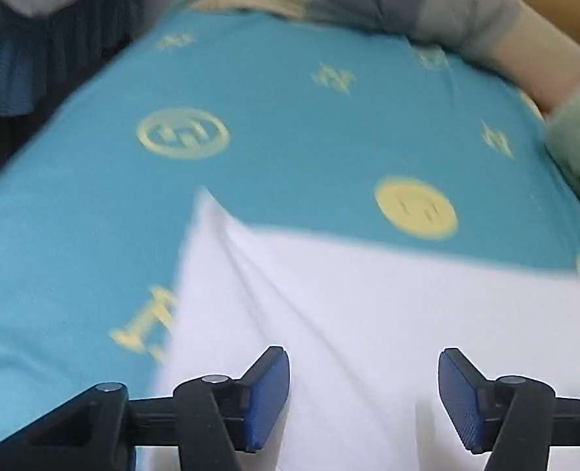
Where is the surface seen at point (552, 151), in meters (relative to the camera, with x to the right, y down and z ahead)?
(0.298, -0.098, 0.500)

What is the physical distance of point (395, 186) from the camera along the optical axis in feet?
1.354

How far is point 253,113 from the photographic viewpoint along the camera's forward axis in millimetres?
458

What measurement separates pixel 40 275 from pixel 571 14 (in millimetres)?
1066

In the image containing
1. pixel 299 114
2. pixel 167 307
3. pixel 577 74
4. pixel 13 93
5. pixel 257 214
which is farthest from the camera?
pixel 13 93

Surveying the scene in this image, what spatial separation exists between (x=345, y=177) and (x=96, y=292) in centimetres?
22.3

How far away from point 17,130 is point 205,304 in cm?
83.9

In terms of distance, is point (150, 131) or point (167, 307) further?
point (150, 131)

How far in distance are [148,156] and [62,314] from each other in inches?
6.41

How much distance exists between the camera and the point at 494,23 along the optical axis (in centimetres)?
65.2

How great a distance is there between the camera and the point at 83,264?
0.295 metres

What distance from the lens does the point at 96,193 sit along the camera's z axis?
34.6cm

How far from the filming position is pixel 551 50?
2.111 feet

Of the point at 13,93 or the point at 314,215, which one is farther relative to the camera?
the point at 13,93

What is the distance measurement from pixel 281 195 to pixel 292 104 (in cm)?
14.5

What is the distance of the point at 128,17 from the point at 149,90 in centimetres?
67.3

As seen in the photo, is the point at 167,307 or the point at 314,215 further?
the point at 314,215

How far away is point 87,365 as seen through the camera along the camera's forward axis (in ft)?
0.802

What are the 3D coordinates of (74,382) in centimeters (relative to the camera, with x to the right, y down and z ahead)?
(-11.7, 7.7, 23.6)

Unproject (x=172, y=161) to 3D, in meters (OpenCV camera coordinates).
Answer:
(-0.096, -0.058, 0.385)

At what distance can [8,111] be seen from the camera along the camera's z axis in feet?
2.543

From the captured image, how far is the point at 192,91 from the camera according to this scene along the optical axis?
1.547ft

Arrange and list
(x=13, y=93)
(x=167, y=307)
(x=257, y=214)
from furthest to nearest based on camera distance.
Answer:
(x=13, y=93)
(x=257, y=214)
(x=167, y=307)
